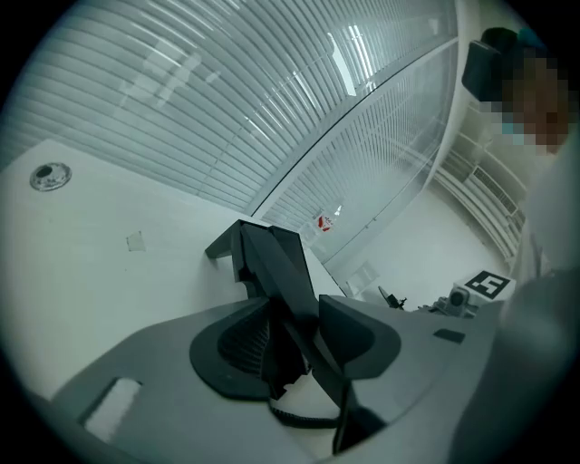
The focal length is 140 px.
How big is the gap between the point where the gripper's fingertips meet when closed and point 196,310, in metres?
0.12

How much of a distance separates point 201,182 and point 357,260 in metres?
2.23

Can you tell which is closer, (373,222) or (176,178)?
(176,178)

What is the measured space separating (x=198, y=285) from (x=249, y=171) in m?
0.29

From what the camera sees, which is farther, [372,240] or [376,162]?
[372,240]

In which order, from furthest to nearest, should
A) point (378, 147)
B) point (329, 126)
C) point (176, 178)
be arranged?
point (378, 147) > point (329, 126) > point (176, 178)

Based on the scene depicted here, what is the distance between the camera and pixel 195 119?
0.18m

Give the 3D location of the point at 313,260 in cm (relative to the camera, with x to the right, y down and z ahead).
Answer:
(7.7, 10.5, 47.7)

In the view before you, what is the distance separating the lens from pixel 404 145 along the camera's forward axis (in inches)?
22.60

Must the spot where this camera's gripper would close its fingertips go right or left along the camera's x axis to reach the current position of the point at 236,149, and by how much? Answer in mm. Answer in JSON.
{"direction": "left", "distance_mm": 135}

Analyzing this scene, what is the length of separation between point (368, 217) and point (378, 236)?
3.888 ft

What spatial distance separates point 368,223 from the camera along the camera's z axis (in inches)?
45.39

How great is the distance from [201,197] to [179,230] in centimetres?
16.9

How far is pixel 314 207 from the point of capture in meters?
0.59

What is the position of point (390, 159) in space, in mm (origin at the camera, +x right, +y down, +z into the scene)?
(539, -395, 603)

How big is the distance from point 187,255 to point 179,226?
0.187 ft

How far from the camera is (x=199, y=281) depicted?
148 millimetres

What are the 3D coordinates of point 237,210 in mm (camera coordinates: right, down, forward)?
(-167, -63, 407)

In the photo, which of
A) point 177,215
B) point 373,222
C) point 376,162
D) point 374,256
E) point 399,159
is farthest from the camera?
point 374,256

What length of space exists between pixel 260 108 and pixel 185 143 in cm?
17.1

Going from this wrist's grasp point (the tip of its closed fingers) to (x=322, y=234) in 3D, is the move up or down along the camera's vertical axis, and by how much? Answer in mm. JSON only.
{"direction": "up", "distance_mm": 43}

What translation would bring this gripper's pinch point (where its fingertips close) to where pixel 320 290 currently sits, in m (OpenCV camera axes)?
(0.071, 0.110, 0.244)

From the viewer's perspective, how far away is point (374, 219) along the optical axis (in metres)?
1.15

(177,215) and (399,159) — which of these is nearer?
(177,215)

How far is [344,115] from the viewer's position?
286 mm

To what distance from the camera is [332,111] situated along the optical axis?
0.993 ft

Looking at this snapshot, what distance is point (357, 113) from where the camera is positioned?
0.29m
